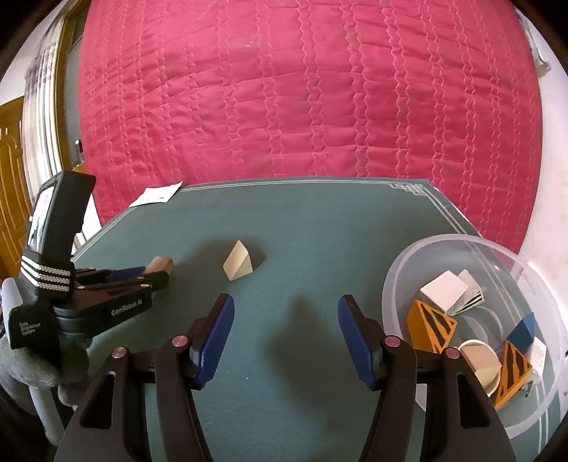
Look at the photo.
i need the depth for the pale wooden wedge seen at [240, 262]
A rough figure will do. Say it as you would aloud.

Nine inches.

Distance of point [385, 291] from the lens? A rough figure will do. Say it as you would aloud.

Six inches.

Estimate the real-world distance between the pale wooden wedge seen at [240, 262] and point [399, 238]. A rough figure will do. Say it as you would aloud.

Eight inches.

Point [200, 280] and point [141, 253]: which of them is farther from the lens?

Point [141, 253].

i need the depth for point [399, 238]
A rough figure will do. Say it as you would aloud.

Ten inches.

How far off is point [459, 235] from whoever took this picture? A rough figure will do. Say it as you would aloud.

Eight inches.

